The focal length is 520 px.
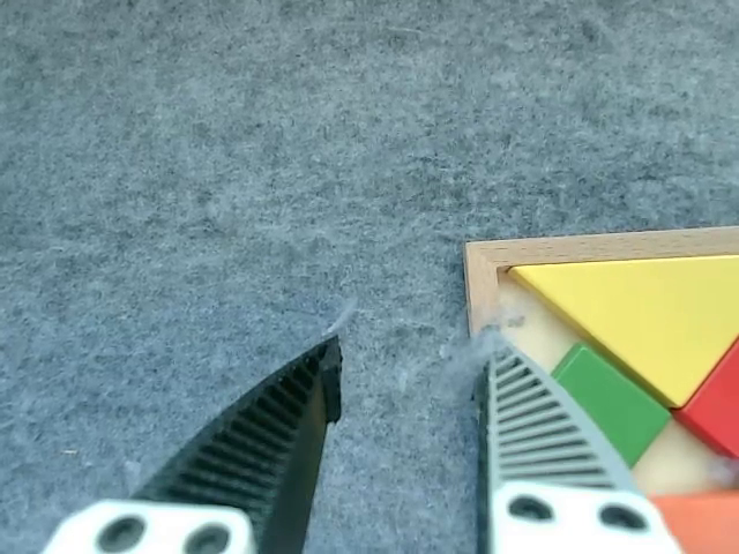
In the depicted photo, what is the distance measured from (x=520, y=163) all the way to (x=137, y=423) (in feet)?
0.536

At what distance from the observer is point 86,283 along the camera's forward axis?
0.191m

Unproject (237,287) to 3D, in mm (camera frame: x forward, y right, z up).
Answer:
(188, -47, -4)

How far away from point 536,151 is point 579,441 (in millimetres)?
130

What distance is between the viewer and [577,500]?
7.5cm

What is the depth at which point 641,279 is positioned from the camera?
0.172 metres

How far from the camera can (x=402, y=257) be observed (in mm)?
187

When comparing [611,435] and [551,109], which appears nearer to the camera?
[611,435]

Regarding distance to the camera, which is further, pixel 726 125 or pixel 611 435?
pixel 726 125

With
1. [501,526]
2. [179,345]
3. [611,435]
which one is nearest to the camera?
[501,526]

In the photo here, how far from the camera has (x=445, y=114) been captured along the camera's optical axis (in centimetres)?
19.8

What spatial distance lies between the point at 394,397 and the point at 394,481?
1.06 inches

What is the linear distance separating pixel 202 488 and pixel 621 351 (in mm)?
137

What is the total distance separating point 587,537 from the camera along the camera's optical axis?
7.0 cm

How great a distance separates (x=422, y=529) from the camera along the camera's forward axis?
0.168 m

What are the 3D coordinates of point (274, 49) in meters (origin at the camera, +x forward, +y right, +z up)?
(0.206, -0.037, 0.090)

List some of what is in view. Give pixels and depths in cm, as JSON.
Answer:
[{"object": "tray", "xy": [479, 283], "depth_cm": 17.7}]

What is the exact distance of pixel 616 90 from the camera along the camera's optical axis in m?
0.196
